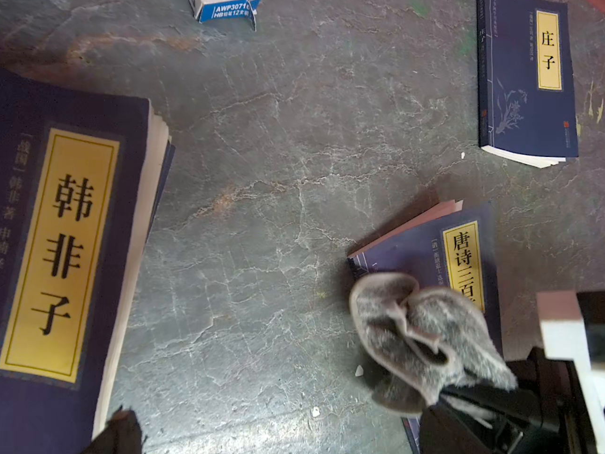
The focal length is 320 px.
**After spinning the image half a turn, is the grey cloth located at (423, 331) on the right-hand side?**
No

**If this image is rotated 90 degrees clockwise, would the dark blue book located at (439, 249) end up below or above the gripper?**
Below

